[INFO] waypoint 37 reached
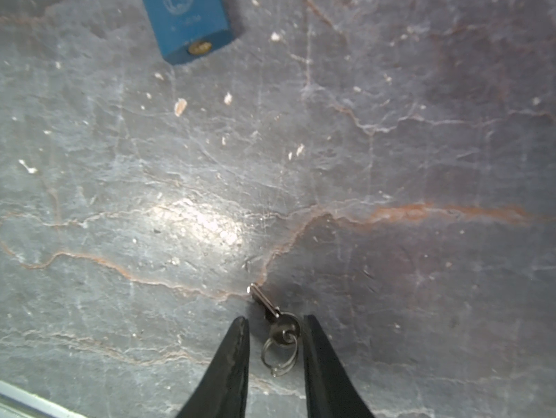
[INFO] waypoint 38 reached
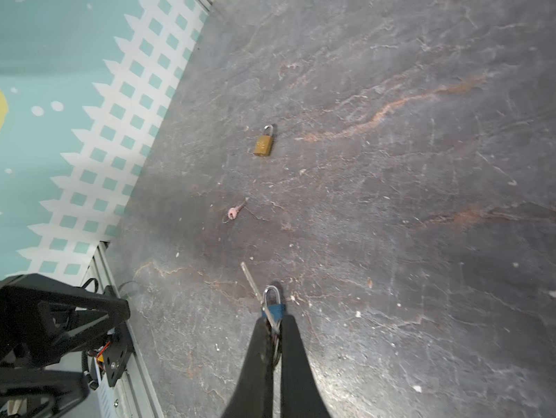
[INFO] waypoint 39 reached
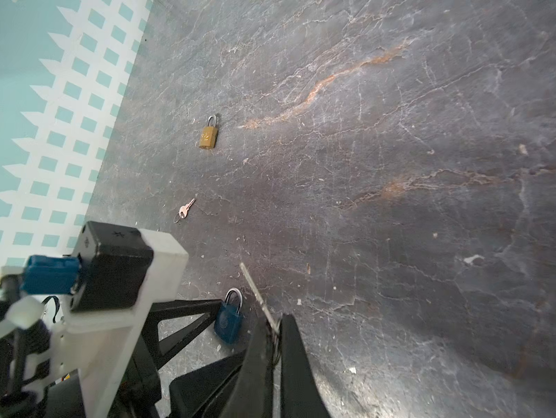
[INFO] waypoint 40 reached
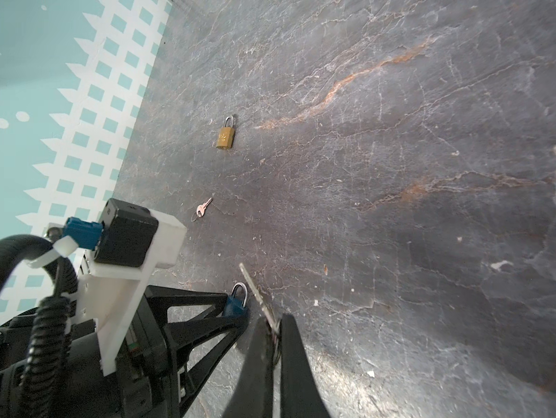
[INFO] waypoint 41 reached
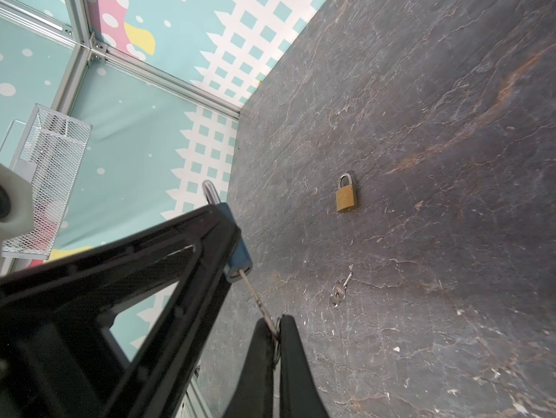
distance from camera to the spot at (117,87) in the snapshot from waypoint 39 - 0.63 meters.
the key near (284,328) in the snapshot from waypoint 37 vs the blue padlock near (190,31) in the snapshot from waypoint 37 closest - The blue padlock.
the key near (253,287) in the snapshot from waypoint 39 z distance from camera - 0.21 meters.
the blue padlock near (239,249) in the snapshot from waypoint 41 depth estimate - 0.09 meters.
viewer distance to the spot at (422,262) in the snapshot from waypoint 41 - 0.19 meters.
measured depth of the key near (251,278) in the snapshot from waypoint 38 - 0.27 meters.
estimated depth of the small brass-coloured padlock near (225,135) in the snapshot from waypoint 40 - 0.30 meters.
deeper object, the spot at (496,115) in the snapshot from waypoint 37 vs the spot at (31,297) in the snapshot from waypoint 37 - The spot at (31,297) in the snapshot from waypoint 37.
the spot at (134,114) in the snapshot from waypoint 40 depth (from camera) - 0.67 meters.
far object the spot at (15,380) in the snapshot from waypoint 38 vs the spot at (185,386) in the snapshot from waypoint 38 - The spot at (185,386) in the snapshot from waypoint 38.
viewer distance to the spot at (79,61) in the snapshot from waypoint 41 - 0.57 meters.
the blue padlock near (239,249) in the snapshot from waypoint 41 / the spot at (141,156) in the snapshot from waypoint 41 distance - 0.67 meters.
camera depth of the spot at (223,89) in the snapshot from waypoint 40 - 0.34 meters.
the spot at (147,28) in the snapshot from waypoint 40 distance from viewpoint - 0.64 meters.
